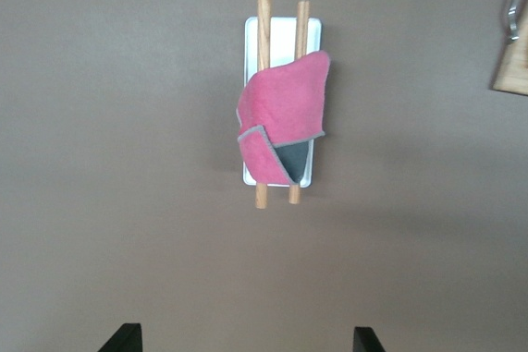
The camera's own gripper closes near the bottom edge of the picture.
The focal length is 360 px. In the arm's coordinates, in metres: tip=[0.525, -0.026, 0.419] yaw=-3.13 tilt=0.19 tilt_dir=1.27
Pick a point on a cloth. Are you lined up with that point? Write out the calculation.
Cloth: pixel (281, 99)
Where the gripper would land: (280, 176)
Offset right in the image ≈ 0.007 m
Offset up in the image ≈ 0.115 m
Image right, in the arm's axes = (cos(yaw), sin(yaw)) = (cos(-3.13), sin(-3.13)) = (-1.000, -0.012)
Image up, in the arm's axes = (-sin(yaw), cos(yaw)) = (0.012, -1.000)
Move = offset right · image right + offset up · image up = 0.007 · (-1.000, -0.012) + 0.115 · (0.012, -1.000) = (-0.006, -0.115) m
Goal = tip + move = (0.525, -0.026) + (-0.006, -0.115) = (0.519, -0.141) m
Distance to move = √((-0.006)² + (-0.115)²) = 0.115 m
Lined up (within 0.02 m)? 0.115 ≥ 0.02, so no
